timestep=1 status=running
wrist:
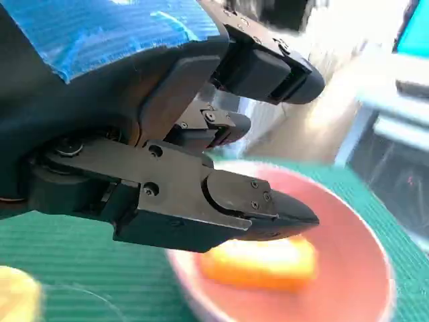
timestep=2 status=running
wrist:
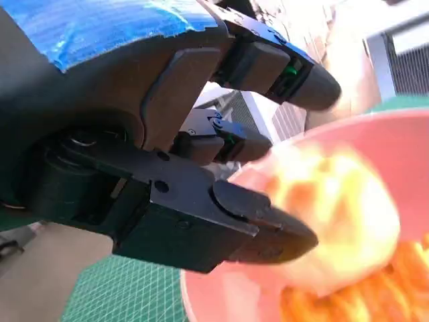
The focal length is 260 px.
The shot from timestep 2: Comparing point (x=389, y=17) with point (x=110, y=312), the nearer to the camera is point (x=110, y=312).
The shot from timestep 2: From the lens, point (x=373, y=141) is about 7.8 inches away.
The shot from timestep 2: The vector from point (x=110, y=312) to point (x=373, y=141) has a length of 12.6 inches.
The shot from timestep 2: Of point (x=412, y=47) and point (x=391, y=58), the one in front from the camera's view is point (x=412, y=47).
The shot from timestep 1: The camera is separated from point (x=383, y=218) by 16.0 inches.
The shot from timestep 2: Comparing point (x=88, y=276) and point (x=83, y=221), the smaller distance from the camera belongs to point (x=83, y=221).
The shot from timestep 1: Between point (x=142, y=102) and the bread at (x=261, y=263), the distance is 9.1 inches.
